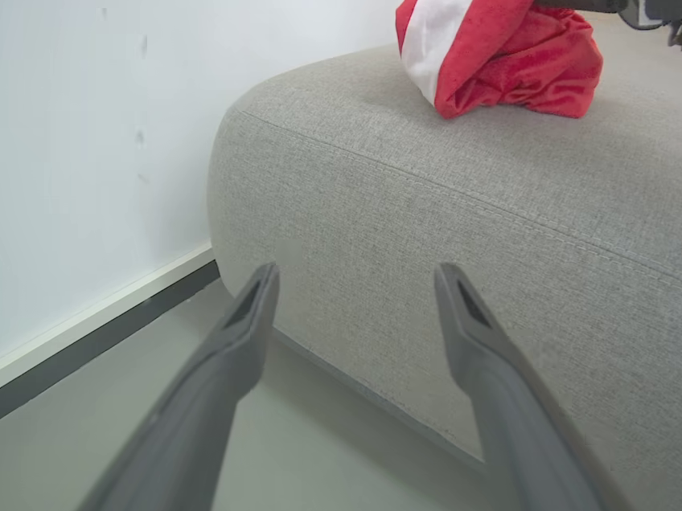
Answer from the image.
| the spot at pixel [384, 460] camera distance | 0.428m |
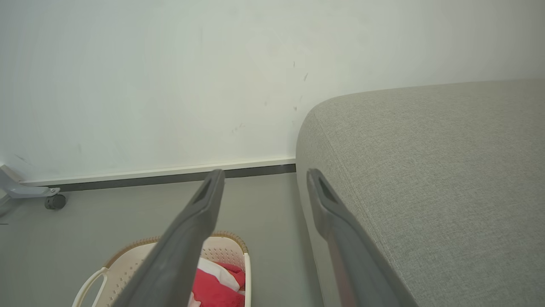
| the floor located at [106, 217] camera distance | 0.700m |
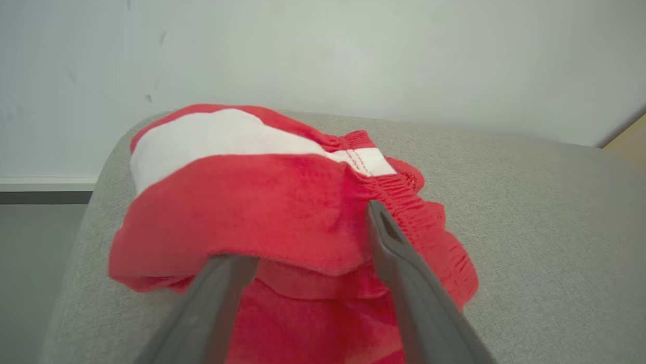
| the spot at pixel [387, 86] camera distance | 0.421m |
